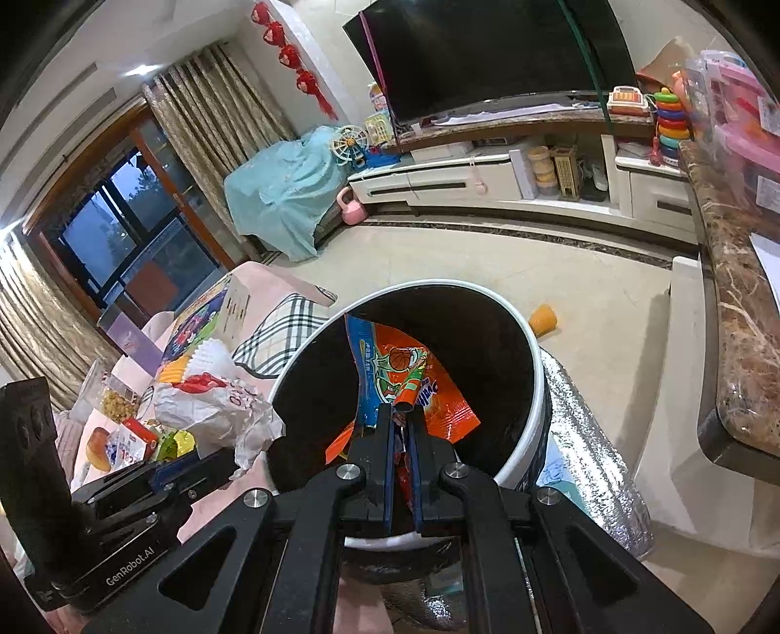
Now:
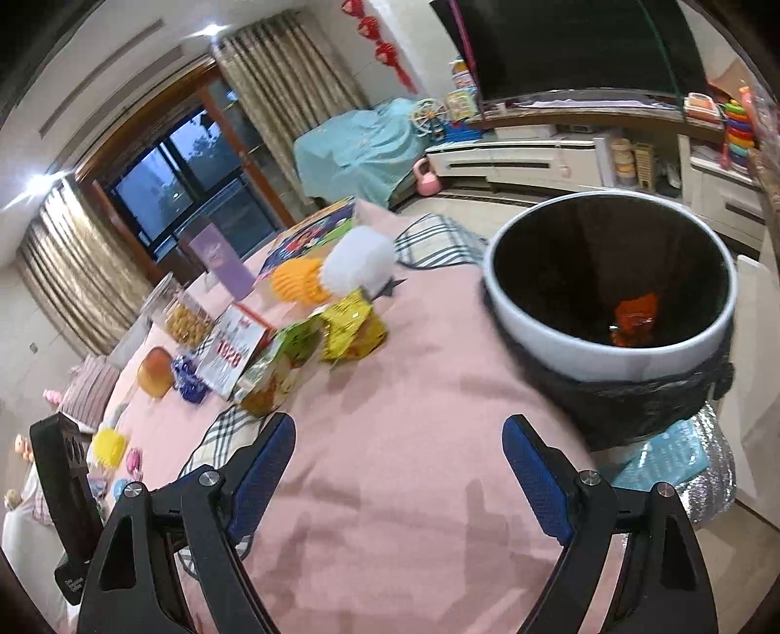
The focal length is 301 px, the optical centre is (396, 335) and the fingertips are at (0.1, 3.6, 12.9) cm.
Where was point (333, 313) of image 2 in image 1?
[178, 439]
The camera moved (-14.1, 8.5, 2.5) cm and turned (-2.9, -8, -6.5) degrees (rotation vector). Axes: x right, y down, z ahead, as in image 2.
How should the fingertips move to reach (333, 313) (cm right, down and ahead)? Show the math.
Match in image 1: (178, 439)
Lens distortion: too large to triangulate
Estimated depth ≈ 23.9 cm
Right of the camera = (x - centre x) × depth / focal length = (333 - 396) × 23.9 / 301 = -5.0 cm
Down from the camera = (y - centre y) × depth / focal length = (313 - 335) × 23.9 / 301 = -1.7 cm
Offset = (right, down, depth) - fingertips = (-5.0, -1.7, 23.9) - (0.1, 3.6, 12.9) = (-5.1, -5.3, 11.0) cm
Would closing now pinch that exact spot? no
